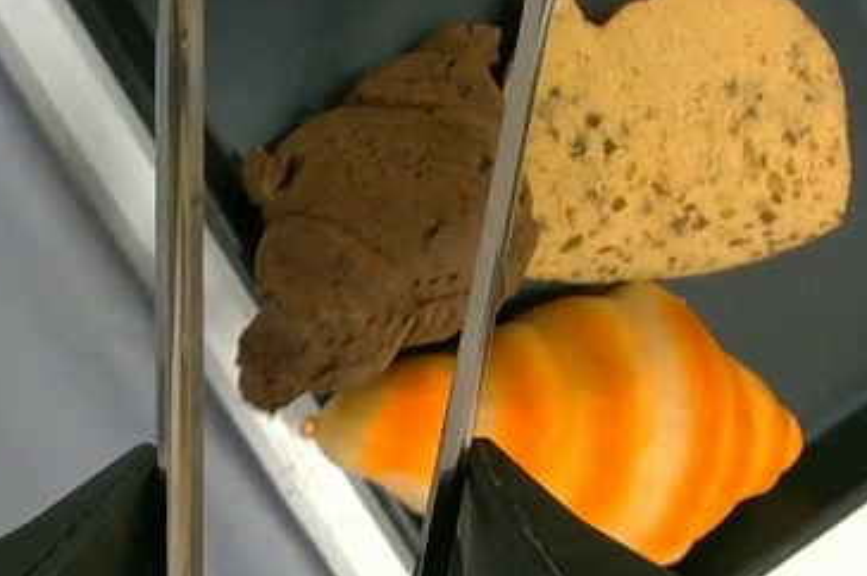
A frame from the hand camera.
Q: Let's figure out how wide the brown cake chunk is. [cm] Roughly is fine. Digits only.
A: 6
Q: how far away is the toast slice from the camera in this shot
[cm] Roughly is fine. Digits only.
A: 27
Q: How much is the distance from the toast slice located at (x=677, y=129) to the orange croissant located at (x=606, y=417) (cm)? Roughly is fine. Digits only.
A: 9
